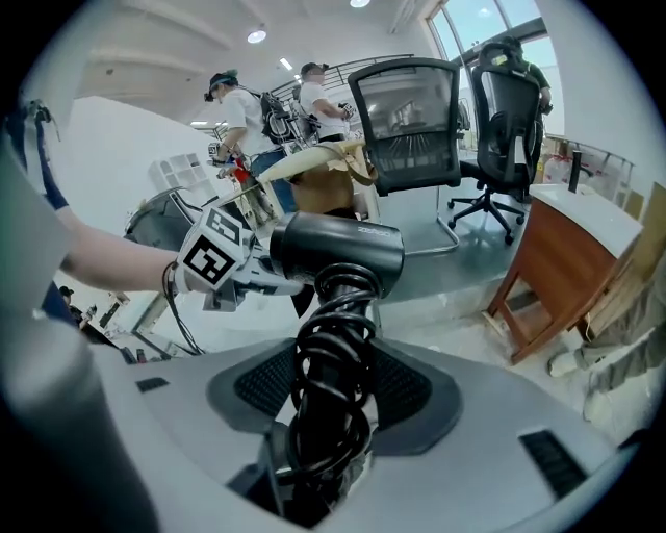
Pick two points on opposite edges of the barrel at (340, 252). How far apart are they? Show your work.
Real size: about 11.0 cm
Opposite edges: (269, 238), (402, 265)
Size in the image = sqrt((402 - 269)^2 + (265 - 238)^2) = 136 px
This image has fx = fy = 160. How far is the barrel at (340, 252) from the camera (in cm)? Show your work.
Depth = focal length * real size / size in the image = 160 * 11.0 / 136 = 12.9 cm
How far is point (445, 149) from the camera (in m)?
0.58
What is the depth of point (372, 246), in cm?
12.0
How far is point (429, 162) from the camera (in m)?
0.64
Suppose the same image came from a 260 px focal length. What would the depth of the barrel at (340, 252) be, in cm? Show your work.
Depth = focal length * real size / size in the image = 260 * 11.0 / 136 = 21.0 cm
